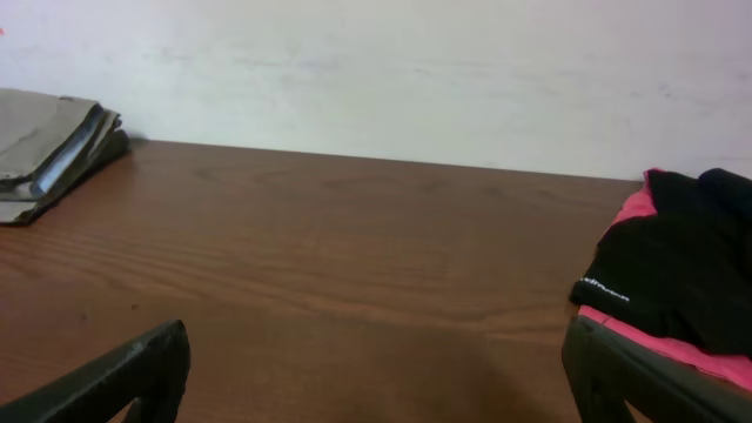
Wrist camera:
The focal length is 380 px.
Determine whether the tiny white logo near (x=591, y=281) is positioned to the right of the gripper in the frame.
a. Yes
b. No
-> a
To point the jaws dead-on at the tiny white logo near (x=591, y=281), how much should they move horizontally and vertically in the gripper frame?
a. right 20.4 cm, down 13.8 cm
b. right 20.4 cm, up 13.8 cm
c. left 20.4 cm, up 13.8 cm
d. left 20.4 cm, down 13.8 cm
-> a
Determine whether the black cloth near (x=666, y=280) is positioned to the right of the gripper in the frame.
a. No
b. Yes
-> b
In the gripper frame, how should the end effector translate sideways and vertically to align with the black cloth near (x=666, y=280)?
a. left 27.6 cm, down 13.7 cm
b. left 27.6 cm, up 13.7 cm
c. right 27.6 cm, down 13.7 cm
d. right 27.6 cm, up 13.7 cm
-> c
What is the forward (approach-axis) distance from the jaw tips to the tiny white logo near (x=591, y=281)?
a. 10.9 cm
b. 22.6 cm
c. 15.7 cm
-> b
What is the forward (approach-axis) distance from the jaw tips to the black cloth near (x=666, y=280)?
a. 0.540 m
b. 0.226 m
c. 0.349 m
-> b
